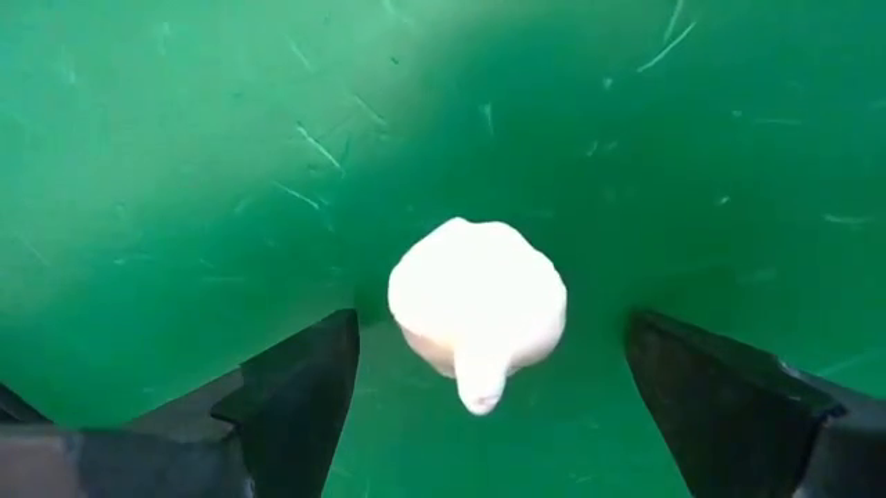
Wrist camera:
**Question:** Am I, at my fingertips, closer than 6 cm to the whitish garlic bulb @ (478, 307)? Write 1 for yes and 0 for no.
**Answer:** 1

